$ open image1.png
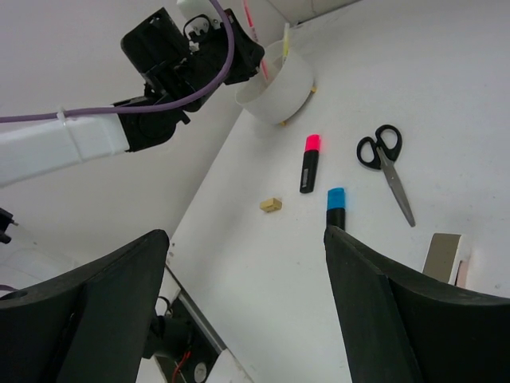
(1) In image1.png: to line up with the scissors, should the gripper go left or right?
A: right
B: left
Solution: A
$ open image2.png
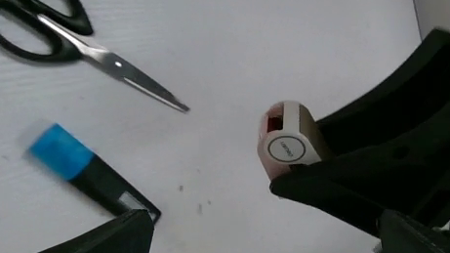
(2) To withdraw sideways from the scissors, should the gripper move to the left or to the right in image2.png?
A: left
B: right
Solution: B
